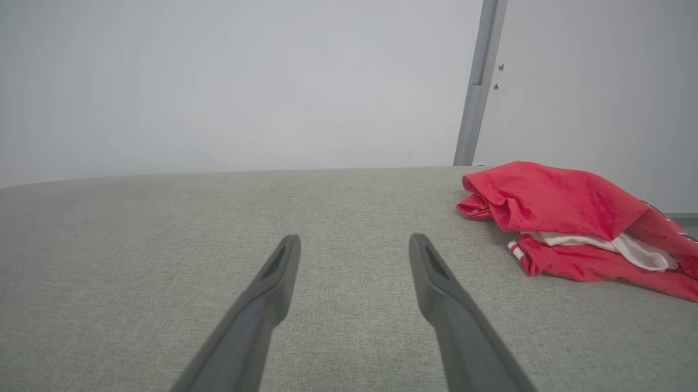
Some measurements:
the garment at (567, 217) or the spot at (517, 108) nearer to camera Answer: The garment at (567, 217)
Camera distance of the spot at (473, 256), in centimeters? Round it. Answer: 26 cm
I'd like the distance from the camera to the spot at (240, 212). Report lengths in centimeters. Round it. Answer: 32 cm
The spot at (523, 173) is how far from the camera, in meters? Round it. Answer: 0.29 m
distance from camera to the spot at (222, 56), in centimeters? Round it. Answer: 49 cm
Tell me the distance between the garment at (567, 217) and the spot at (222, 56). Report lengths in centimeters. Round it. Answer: 57 cm
